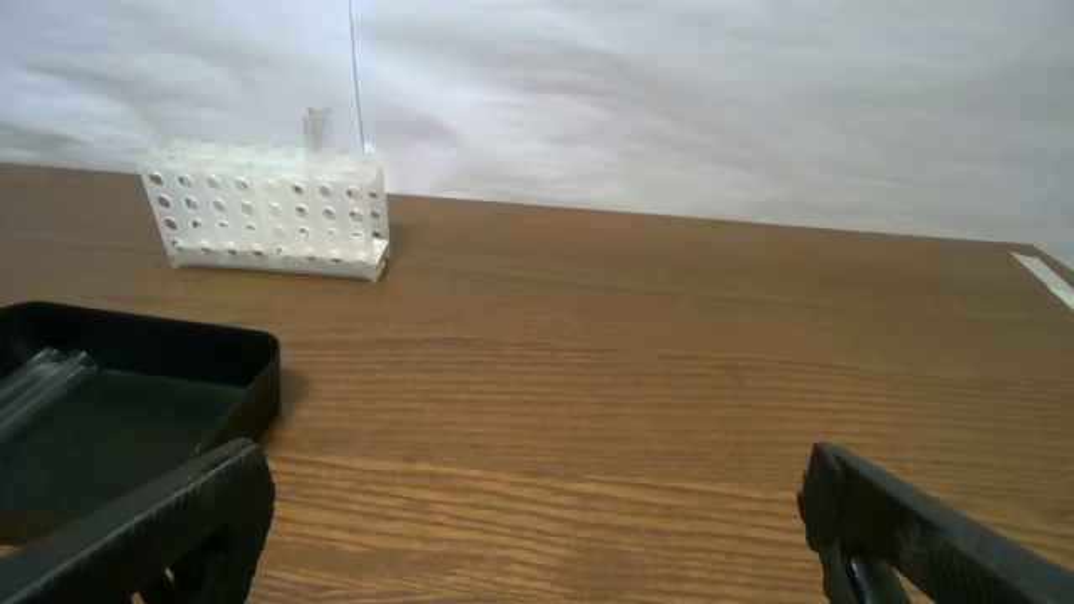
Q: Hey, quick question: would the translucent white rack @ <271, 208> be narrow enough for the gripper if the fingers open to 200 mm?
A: yes
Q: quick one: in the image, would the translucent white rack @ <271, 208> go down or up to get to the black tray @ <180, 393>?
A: down
